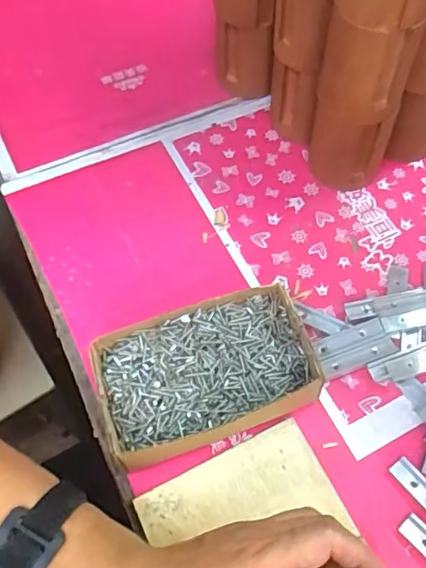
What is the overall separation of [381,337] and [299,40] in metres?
0.29

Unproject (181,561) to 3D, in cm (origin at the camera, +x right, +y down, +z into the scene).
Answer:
(-1.8, 16.5, 32.1)

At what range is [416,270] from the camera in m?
0.53

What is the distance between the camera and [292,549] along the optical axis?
1.022 feet

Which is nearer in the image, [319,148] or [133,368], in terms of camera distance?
[133,368]

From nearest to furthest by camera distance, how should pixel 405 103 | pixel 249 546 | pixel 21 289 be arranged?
pixel 249 546 < pixel 405 103 < pixel 21 289

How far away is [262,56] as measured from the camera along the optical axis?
1.958 feet

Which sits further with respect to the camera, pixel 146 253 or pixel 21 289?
pixel 21 289

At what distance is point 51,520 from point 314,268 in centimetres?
32.5

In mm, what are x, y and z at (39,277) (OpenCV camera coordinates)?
(-169, -6, 542)

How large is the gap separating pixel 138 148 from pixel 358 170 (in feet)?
0.81

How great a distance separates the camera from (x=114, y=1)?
0.74m

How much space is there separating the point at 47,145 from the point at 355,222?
13.99 inches

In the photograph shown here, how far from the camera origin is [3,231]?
1340 mm

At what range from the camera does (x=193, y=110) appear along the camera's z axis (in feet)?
2.11

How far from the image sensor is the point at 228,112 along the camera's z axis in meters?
0.63

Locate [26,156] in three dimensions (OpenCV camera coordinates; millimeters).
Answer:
(-206, -142, 617)

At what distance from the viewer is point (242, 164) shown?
600mm

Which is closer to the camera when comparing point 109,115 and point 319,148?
point 319,148

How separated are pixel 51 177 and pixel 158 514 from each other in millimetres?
365

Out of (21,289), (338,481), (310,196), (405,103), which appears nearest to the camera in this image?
(338,481)

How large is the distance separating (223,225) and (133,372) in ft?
0.63

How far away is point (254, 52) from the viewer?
0.60 metres
